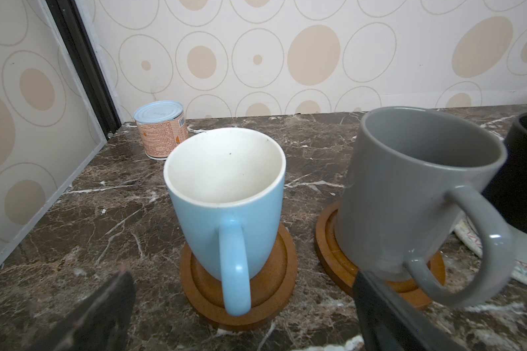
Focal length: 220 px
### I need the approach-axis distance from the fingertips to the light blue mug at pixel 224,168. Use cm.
11.1

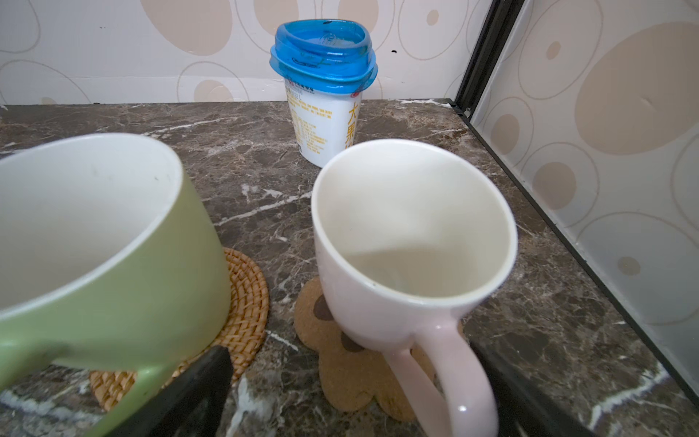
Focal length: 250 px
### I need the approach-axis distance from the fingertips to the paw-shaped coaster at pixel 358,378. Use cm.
3.1

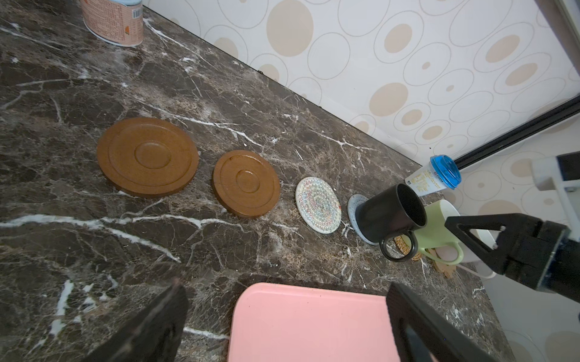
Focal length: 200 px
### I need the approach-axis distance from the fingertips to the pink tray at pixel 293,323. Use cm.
9.5

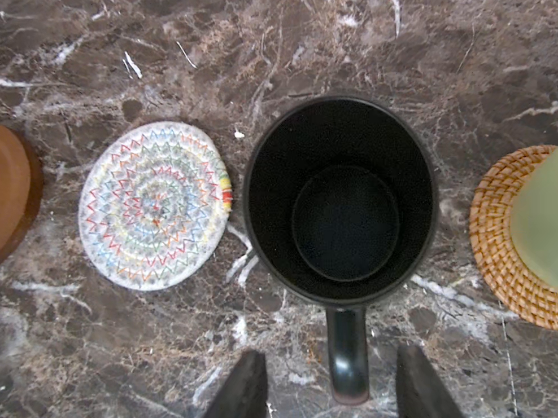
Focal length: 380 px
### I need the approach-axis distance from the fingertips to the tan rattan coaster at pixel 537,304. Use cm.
10.4

